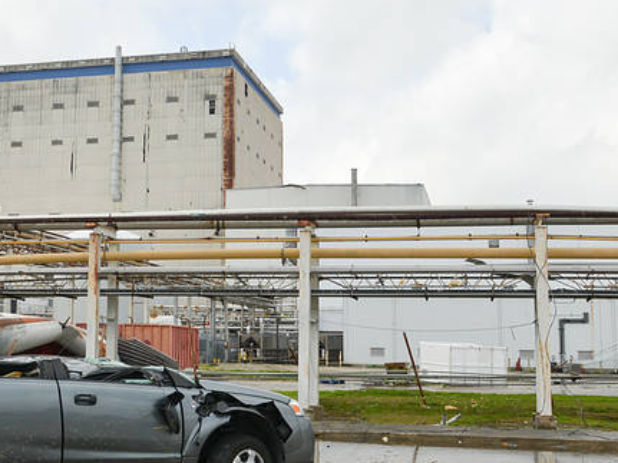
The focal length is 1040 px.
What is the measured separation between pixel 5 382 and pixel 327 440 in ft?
29.1

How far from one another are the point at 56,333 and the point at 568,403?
12.1 metres

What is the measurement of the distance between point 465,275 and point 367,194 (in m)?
36.8

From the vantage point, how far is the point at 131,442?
330 inches

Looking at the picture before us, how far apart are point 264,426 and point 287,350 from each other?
56081 millimetres

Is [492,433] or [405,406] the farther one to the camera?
[405,406]

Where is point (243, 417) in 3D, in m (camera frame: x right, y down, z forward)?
(-0.58, 1.60, 9.01)

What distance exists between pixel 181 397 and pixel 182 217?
11.0 m

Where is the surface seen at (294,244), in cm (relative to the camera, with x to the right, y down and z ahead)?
(-34, 28, 2266)

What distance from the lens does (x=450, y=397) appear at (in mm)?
26089

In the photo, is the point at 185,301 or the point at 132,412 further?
the point at 185,301

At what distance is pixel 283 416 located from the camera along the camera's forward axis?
9227 mm

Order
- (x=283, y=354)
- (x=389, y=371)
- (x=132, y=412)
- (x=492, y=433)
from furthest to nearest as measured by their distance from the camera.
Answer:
(x=283, y=354) → (x=389, y=371) → (x=492, y=433) → (x=132, y=412)

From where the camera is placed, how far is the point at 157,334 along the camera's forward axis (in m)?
39.9

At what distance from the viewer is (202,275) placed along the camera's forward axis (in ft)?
67.1

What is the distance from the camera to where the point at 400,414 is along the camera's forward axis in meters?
19.8

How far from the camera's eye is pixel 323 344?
193 feet

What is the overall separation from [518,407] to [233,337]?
46013mm

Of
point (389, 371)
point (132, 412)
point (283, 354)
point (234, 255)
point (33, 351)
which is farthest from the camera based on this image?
point (283, 354)

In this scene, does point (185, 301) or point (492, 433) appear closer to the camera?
point (492, 433)

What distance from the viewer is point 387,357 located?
163 feet

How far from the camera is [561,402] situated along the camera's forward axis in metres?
25.2

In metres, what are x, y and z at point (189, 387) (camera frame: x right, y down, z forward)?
(-1.03, 1.35, 8.97)
